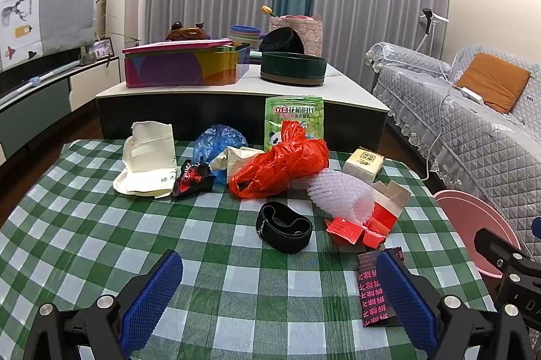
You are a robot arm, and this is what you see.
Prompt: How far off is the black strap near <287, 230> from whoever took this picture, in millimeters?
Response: The camera sees the black strap near <287, 230> at a depth of 256 mm.

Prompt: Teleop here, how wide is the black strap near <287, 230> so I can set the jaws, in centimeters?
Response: The black strap near <287, 230> has a width of 6.1 cm.

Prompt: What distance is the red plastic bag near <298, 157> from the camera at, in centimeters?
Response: Measured from the camera, the red plastic bag near <298, 157> is 29.6 cm away.

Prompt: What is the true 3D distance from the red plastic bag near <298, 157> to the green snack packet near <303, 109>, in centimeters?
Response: The Euclidean distance from the red plastic bag near <298, 157> to the green snack packet near <303, 109> measures 13.1 cm.

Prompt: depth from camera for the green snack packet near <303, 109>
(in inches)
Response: From the lens, the green snack packet near <303, 109> is about 15.3 in away.

